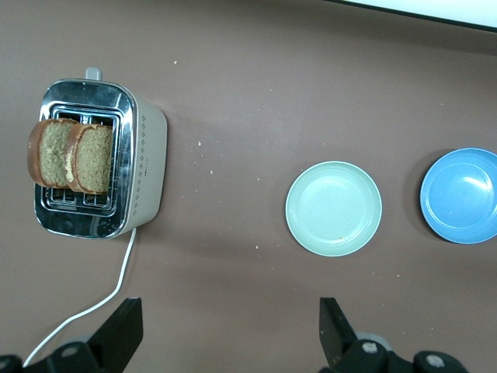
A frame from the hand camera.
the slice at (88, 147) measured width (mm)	71
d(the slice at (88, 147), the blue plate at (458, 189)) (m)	0.70
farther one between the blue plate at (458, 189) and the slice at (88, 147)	blue plate
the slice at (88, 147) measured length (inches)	4
